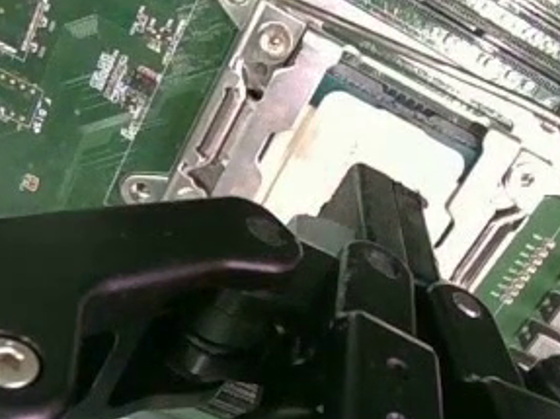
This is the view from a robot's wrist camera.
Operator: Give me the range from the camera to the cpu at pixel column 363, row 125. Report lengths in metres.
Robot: 0.183m
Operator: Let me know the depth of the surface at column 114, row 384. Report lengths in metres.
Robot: 0.099m
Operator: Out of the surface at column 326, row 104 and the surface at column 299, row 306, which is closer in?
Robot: The surface at column 299, row 306
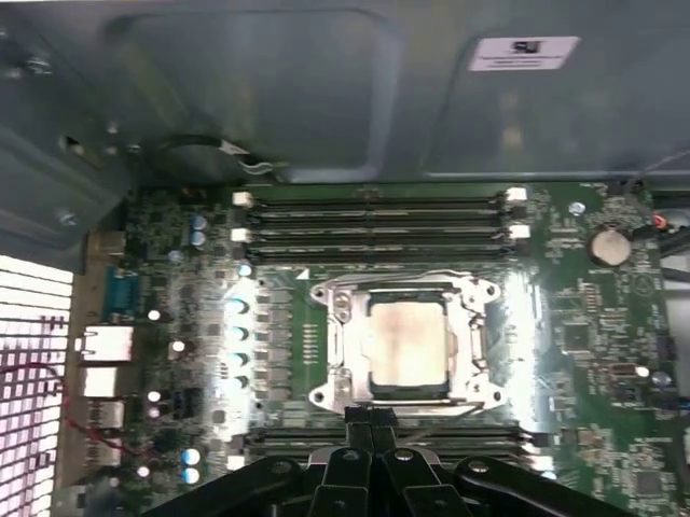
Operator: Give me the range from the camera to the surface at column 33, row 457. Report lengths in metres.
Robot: 0.180m
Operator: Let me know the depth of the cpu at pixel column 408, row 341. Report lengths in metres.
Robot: 0.225m
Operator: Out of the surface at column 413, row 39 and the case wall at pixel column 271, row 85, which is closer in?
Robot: The surface at column 413, row 39
